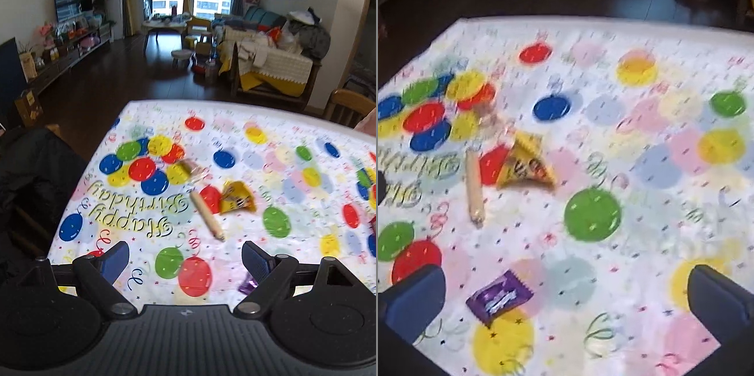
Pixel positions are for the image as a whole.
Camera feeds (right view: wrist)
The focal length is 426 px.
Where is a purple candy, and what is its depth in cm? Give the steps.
Pixel: (498, 296)
Edges: (474, 315), (523, 282)
Size in pixels = √((523 - 474)² + (315 - 282)²) = 59 px
Physical size ≈ 4.2 cm
Depth = focal length · physical size / size in pixels = 426 · 4.2 / 59 = 30.3 cm
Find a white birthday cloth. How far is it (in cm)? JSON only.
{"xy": [635, 136], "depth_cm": 39.2}
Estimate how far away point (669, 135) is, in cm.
38.9
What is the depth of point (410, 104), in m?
0.466
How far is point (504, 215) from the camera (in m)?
0.342
